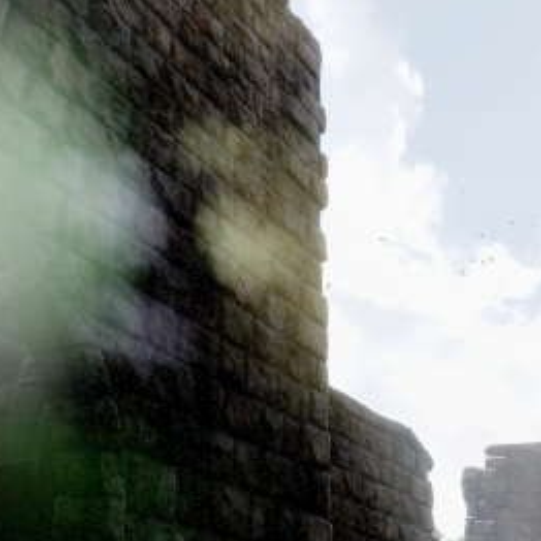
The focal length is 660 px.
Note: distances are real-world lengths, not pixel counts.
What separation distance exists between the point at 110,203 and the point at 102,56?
138 cm

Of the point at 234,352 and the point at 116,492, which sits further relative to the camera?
the point at 234,352

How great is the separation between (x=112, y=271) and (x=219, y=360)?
148 centimetres

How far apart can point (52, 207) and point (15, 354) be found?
5.19 m

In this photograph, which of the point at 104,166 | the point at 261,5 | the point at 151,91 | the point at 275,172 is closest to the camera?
the point at 104,166

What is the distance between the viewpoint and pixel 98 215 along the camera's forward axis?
510cm

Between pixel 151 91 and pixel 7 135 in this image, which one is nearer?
pixel 7 135

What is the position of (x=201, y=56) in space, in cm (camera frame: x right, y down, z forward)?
(-78, -234, 700)

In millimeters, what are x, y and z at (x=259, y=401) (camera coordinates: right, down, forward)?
(-151, 1241, 6498)

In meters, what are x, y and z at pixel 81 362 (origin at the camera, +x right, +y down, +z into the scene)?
(-1.36, 0.64, 4.61)

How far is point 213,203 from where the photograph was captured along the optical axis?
658cm

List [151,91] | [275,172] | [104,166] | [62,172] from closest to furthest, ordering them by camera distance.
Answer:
[62,172]
[104,166]
[151,91]
[275,172]

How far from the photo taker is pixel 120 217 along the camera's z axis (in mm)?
5334

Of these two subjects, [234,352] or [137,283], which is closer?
[137,283]

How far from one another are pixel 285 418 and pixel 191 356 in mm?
1565

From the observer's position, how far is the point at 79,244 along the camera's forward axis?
191 inches

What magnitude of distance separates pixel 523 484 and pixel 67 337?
2248 cm

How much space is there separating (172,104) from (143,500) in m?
3.62

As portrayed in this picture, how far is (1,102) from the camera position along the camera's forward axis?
4.47 metres

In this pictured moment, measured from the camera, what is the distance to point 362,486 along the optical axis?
10.4m

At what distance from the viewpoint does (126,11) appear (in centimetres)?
602

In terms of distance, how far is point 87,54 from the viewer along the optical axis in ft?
17.7

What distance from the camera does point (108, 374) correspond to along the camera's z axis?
15.6 feet
